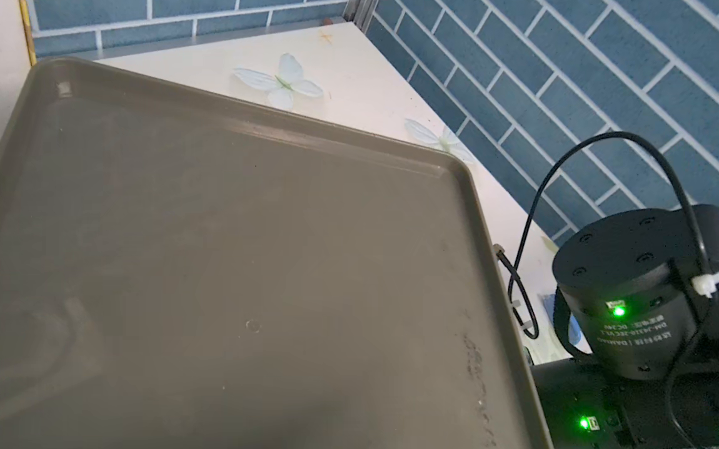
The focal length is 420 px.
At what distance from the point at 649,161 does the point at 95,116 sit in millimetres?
598

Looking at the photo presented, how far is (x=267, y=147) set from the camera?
0.629 ft

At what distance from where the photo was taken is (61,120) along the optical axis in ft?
0.513

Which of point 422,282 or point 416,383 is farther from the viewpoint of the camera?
point 422,282

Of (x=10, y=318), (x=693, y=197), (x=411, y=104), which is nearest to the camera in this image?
(x=10, y=318)

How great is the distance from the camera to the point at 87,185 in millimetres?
146

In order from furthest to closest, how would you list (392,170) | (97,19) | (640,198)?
(640,198) → (97,19) → (392,170)

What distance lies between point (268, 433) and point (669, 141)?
1.917ft

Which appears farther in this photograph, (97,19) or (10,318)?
(97,19)

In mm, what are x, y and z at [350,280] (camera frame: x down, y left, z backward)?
(22, 5, -168)

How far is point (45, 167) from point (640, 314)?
24.5cm

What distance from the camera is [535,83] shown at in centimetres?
62.1

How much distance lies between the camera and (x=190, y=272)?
0.143m

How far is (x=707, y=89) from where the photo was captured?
501 mm

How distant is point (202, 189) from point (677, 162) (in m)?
0.571

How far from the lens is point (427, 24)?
0.705 m

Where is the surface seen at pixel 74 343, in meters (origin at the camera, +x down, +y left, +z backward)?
(0.033, 0.085, -0.115)

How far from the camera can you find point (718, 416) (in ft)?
0.657

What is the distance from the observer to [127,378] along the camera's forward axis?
0.116 metres

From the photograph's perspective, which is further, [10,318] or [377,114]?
[377,114]

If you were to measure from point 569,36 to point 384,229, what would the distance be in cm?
50.9

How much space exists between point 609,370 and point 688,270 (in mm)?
63

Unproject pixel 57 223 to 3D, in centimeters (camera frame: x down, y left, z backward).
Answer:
(0.0, 10.1, -13.3)
